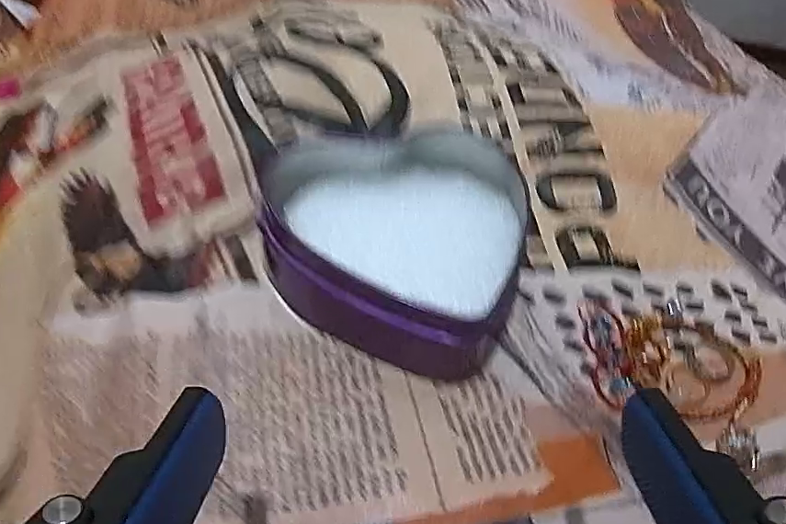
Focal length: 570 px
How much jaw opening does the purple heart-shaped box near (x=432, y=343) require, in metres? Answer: It measures about 0.090 m.
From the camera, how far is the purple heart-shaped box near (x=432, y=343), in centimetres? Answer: 17.5 cm.
